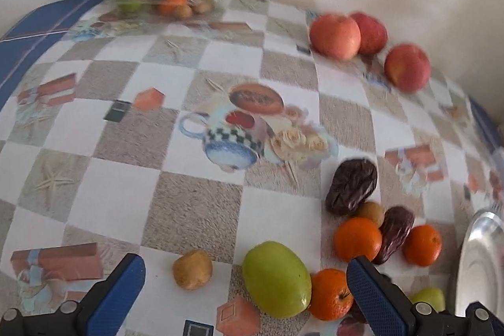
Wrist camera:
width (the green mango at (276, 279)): 4 centimetres
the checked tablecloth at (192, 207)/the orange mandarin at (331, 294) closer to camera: The orange mandarin
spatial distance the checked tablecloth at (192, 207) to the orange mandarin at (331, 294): 11 centimetres
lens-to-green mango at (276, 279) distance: 13 centimetres
